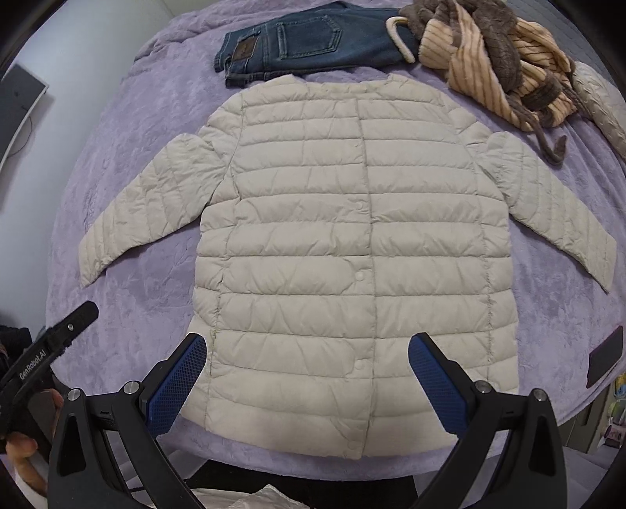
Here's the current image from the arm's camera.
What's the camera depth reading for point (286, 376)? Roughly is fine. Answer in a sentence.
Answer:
From the viewpoint of this photo, point (286, 376) is 229 millimetres away.
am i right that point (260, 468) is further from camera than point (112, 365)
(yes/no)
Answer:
No
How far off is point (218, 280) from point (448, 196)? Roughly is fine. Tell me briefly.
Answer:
Between point (448, 196) and point (218, 280), the distance is 288 millimetres.
